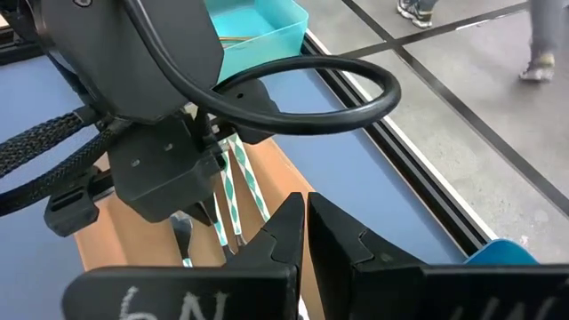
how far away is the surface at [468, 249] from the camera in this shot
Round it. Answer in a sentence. Judging by eye, the surface at [468, 249] is 0.3 metres from the camera.
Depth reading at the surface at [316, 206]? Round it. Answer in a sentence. The surface at [316, 206] appears at a camera distance of 0.1 metres.
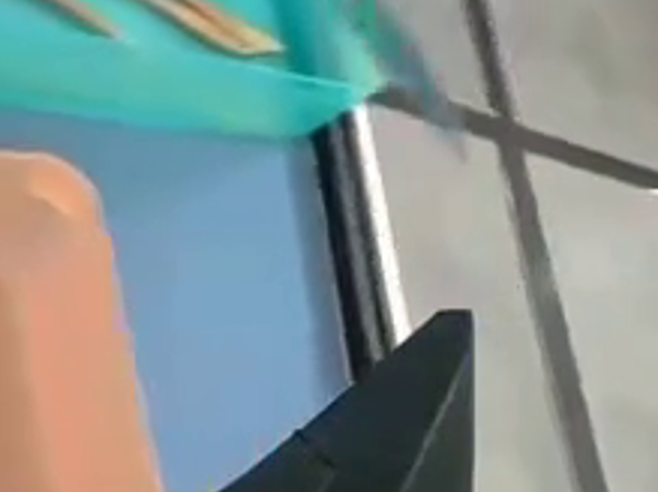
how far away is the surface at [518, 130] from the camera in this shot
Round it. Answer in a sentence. Judging by eye, the surface at [518, 130] is 2.1 metres from the camera.
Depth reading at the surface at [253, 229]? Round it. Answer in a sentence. The surface at [253, 229] appears at a camera distance of 0.5 metres.
